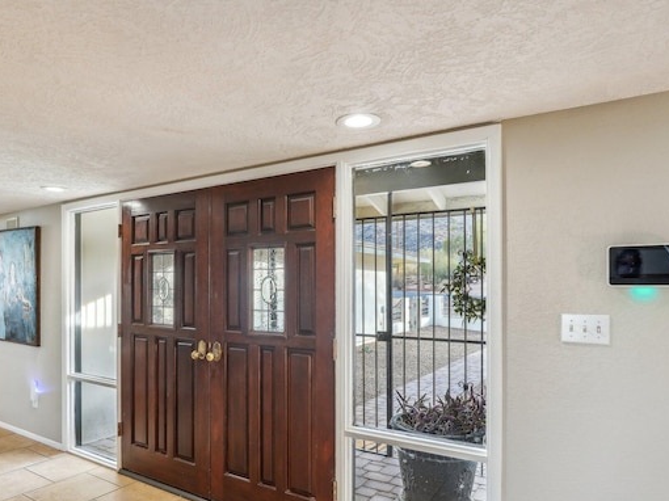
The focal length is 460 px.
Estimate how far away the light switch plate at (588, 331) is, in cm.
182.0
